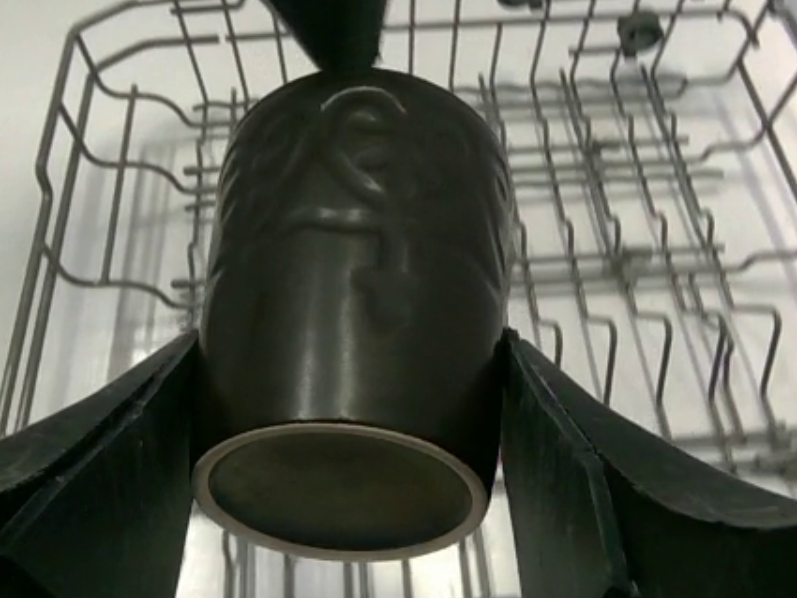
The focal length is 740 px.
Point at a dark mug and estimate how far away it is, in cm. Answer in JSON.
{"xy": [349, 426], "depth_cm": 10.9}
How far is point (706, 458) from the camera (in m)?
0.386
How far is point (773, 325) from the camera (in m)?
0.427
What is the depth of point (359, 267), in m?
0.122
